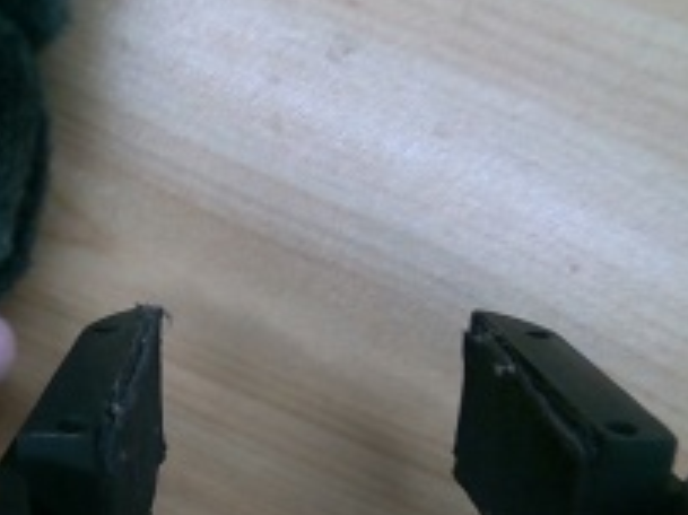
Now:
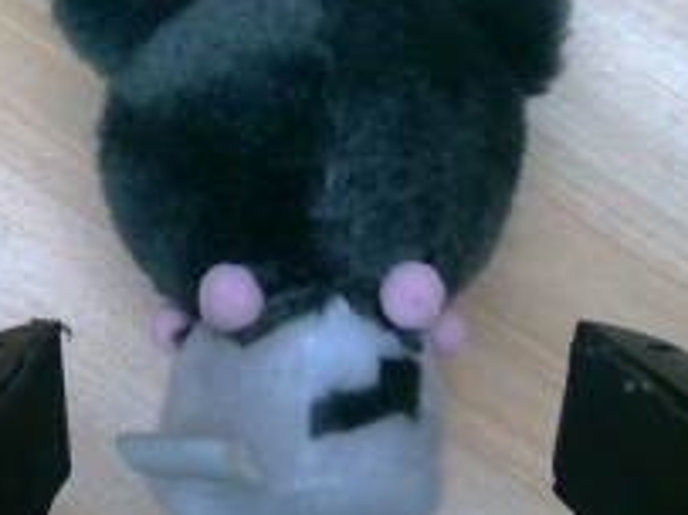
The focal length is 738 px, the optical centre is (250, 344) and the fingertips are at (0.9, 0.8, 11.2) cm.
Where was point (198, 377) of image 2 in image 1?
out of view
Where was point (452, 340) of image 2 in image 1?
out of view
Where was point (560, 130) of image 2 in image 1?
[142, 105]
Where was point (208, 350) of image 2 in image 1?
out of view
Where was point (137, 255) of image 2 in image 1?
out of view
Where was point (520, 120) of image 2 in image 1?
[23, 61]
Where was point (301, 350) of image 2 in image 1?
out of view
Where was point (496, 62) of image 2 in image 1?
out of view
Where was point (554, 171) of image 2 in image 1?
[146, 153]
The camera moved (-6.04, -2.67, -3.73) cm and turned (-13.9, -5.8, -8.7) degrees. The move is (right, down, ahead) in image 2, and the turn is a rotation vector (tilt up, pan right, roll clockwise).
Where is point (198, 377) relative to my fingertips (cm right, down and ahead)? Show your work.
Match in image 1: out of view, so can't triangulate
Depth by eye ~ 11.8 cm
Right of the camera = (x - centre x) * depth / focal length = (198 - 250) * 11.8 / 738 = -0.8 cm
Down from the camera = (y - centre y) * depth / focal length = (377 - 344) * 11.8 / 738 = 0.5 cm
From the fingertips = (right, down, depth) - fingertips = (-0.8, 0.5, 11.8) - (0.9, 0.8, 11.2) = (-1.7, -0.3, 0.6) cm
Would closing now pinch that exact spot? maybe
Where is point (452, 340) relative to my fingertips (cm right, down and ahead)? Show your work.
Match in image 1: out of view, so can't triangulate
Depth by eye ~ 13.6 cm
Right of the camera = (x - centre x) * depth / focal length = (452 - 250) * 13.6 / 738 = 3.7 cm
Down from the camera = (y - centre y) * depth / focal length = (340 - 344) * 13.6 / 738 = -0.1 cm
From the fingertips = (right, down, depth) - fingertips = (3.7, -0.1, 13.6) - (0.9, 0.8, 11.2) = (2.8, -0.9, 2.4) cm
Would closing now pinch that exact spot? no
